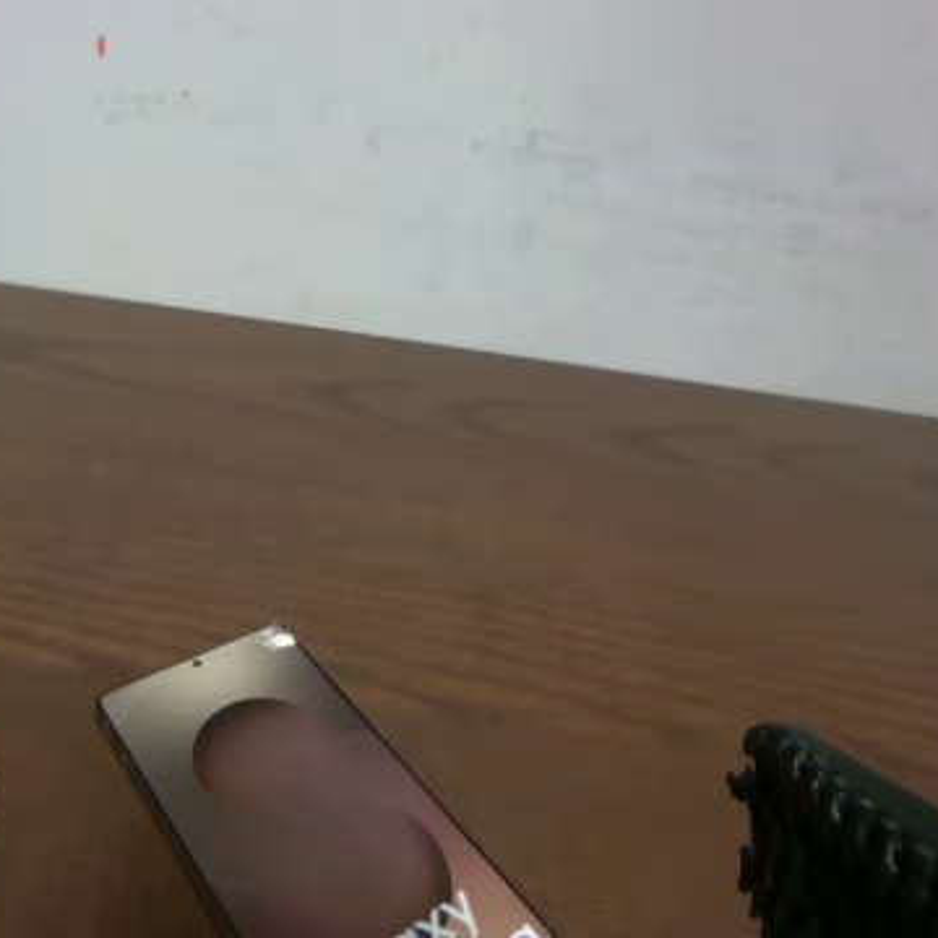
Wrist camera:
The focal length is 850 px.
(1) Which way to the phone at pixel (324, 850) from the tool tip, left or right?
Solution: Left
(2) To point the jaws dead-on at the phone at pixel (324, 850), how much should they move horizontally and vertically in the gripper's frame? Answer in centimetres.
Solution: 1.9 centimetres to the left and 14.5 centimetres down
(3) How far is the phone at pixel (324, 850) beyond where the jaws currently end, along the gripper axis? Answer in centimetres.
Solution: 10.9 centimetres
